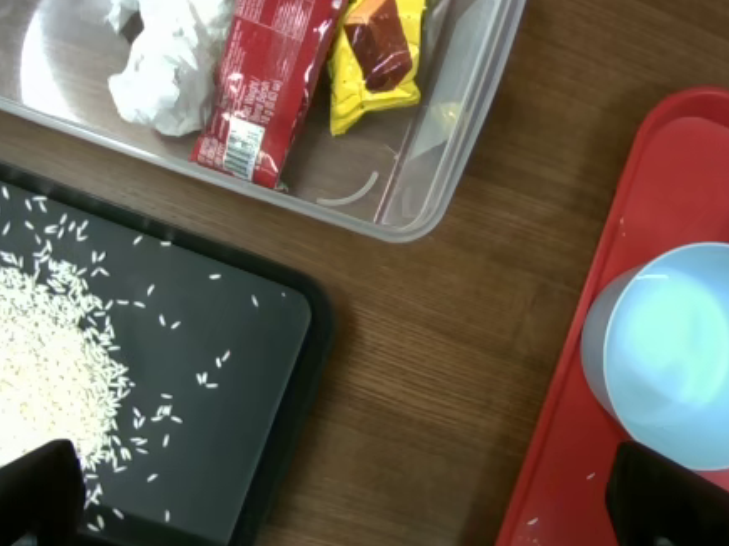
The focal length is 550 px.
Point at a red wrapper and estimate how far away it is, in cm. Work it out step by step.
Position in the image: (287, 15)
Edge pixels: (225, 50), (316, 84)
Size in the image = √((316 − 225)² + (84 − 50)²) = 97 px
Actual size ≈ 4.6 cm
Distance = focal length × actual size / size in the image = 550 × 4.6 / 97 = 26.1 cm
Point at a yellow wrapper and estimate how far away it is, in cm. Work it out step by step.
Position in the image: (376, 42)
Edge pixels: (333, 50), (418, 57)
Size in the image = √((418 − 333)² + (57 − 50)²) = 85 px
Actual size ≈ 4.4 cm
Distance = focal length × actual size / size in the image = 550 × 4.4 / 85 = 28.5 cm
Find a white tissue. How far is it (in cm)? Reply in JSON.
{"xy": [165, 84], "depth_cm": 24.5}
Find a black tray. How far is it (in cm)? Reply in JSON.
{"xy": [245, 424], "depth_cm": 30.0}
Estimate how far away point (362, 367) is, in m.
0.31
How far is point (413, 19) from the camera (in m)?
0.26
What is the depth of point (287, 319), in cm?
30.2
